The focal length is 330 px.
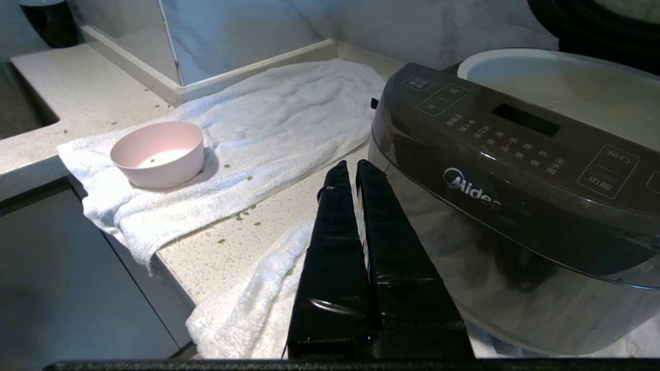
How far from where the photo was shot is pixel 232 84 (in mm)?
636

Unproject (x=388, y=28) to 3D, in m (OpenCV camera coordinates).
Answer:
(0.127, -0.341, 0.703)

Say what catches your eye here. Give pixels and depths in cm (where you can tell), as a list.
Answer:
- bowl [158, 155]
- cooker [515, 195]: 19.2 cm

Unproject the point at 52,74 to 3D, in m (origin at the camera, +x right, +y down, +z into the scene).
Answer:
(-0.587, -0.239, 0.696)

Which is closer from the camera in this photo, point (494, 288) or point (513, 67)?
point (494, 288)

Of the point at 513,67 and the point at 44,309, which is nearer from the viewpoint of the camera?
the point at 513,67

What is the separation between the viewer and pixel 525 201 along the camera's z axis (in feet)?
0.621

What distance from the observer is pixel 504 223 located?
202 mm

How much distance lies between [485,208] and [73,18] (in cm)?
101.8

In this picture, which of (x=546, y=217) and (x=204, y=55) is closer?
(x=546, y=217)

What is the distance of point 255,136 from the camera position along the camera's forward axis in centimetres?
53.7

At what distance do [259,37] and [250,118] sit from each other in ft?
0.616

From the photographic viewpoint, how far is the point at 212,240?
1.259ft

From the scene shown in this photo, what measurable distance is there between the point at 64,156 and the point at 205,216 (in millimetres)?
244

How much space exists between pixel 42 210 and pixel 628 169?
0.719 meters

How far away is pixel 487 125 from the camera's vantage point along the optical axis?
8.72 inches

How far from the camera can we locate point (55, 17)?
75.2cm

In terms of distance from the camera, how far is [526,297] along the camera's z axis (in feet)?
0.742
